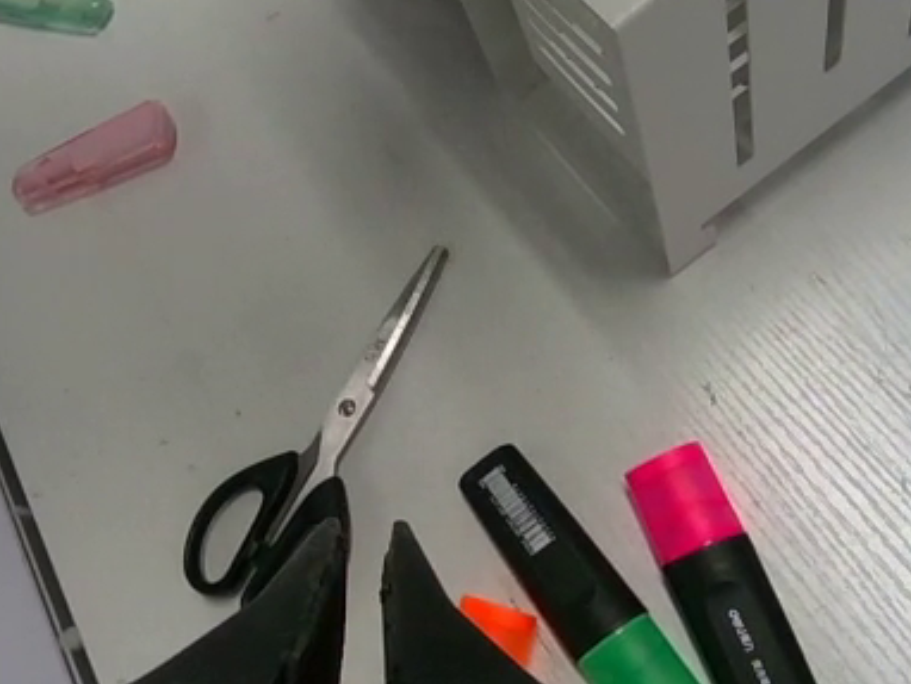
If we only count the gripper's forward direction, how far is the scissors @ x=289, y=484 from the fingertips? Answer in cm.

Approx. 12.7 cm.

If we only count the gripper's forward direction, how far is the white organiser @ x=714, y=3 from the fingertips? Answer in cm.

Approx. 13.8 cm.

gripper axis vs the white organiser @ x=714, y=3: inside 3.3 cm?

No.

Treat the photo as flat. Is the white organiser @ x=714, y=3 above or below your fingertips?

The white organiser @ x=714, y=3 appears above the fingertips in the photo.

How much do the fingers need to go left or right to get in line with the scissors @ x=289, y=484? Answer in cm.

Something like 3.7 cm left.

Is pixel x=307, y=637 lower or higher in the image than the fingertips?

In the image, pixel x=307, y=637 appears lower than the fingertips.

